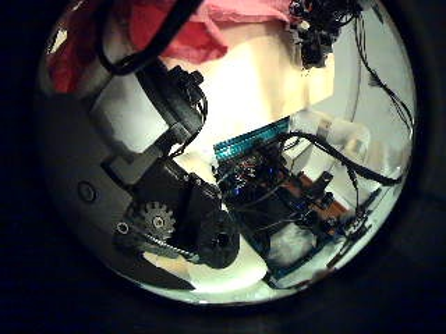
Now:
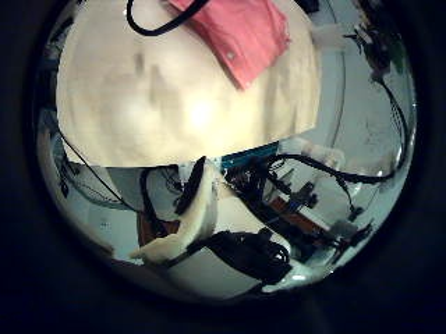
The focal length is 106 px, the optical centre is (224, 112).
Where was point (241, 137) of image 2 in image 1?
[228, 120]
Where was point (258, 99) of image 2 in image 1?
[242, 65]
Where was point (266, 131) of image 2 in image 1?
[266, 107]
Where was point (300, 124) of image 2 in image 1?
[314, 92]
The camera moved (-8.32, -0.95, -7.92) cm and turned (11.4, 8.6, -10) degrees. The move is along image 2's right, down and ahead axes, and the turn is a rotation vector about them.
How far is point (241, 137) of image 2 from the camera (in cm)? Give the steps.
Same point in image 1: (228, 120)
Lens distortion: small
With the camera's turn undone = (228, 120) rotated by (-11.4, -8.6, 10) degrees = (209, 141)
Parallax in x = 209 − 241 = -32 px
Pixels from centre = 209 − 224 = -15 px
Depth = (focal length × move right − pixels from centre × move ahead) / parallax = (106 × (-8.32) − (-15) × (-7.92)) / (-32) = (-881.92 − 118.8) / (-32) = -1000.72 / (-32) = 31.3 cm
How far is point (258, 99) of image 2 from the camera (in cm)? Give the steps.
Same point in image 1: (242, 65)
Lens distortion: small
With the camera's turn undone = (242, 65) rotated by (-11.4, -8.6, 10) degrees = (231, 91)
Parallax in x = 231 − 258 = -27 px
Pixels from centre = 231 − 224 = 7 px
Depth = (focal length × move right − pixels from centre × move ahead) / parallax = (106 × (-8.32) − 7 × (-7.92)) / (-27) = (-881.92 − (-55.44)) / (-27) = -826.48 / (-27) = 30.6 cm
